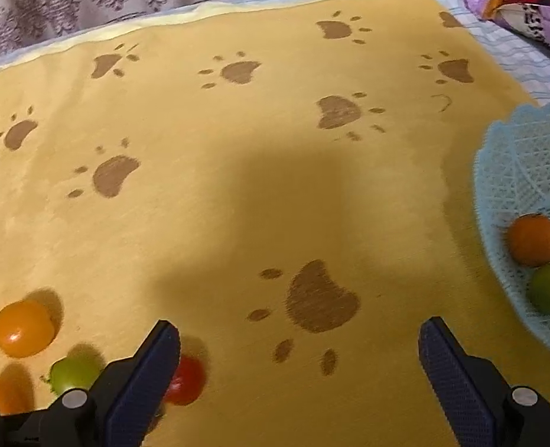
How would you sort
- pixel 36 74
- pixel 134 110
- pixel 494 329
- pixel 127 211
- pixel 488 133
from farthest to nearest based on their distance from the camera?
pixel 36 74, pixel 134 110, pixel 127 211, pixel 488 133, pixel 494 329

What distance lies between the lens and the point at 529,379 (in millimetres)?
160

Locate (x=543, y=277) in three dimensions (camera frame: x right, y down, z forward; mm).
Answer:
(164, 33, 177)

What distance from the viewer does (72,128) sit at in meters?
0.302

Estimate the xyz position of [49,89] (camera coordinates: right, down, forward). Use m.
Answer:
(-0.258, -0.151, 0.335)

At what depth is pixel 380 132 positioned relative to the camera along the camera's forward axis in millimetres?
275

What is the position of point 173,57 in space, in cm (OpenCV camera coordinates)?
(-11.2, -17.9, 35.6)

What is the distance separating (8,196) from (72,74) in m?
0.173

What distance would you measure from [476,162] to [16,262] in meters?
0.319

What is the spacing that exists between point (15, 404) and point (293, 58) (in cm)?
37.6

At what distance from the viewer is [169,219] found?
24.1 cm

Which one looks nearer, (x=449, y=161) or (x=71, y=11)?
(x=449, y=161)

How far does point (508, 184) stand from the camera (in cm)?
22.5

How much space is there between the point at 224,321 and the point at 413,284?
0.113 meters

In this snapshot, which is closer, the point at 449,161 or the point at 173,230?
the point at 173,230

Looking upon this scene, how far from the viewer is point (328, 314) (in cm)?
19.8

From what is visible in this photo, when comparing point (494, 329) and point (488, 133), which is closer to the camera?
point (494, 329)

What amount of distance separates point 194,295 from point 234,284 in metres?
0.025

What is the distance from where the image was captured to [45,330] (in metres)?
0.182

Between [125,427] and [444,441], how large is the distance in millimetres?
160

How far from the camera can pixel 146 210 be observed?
0.245 m

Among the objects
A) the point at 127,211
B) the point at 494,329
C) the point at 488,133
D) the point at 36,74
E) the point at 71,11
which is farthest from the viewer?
the point at 71,11

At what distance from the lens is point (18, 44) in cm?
53.2
